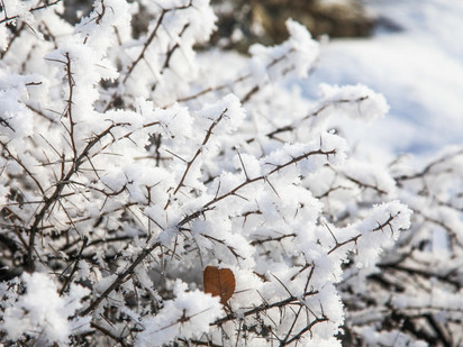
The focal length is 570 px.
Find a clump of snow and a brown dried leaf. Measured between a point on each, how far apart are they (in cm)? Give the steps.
Clump of snow: at (44, 310), depth ~ 35.7 cm
Brown dried leaf: at (219, 282), depth ~ 48.1 cm
Difference across the image ~ 11.5 cm
Depth difference = 48.1 - 35.7 = 12.4 cm
Straight-line distance = sqrt(difference across the image**2 + depth difference**2) = sqrt(11.5**2 + 12.4**2) = 16.9 cm
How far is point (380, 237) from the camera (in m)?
0.47
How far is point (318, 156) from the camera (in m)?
0.45
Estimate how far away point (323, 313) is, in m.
0.46
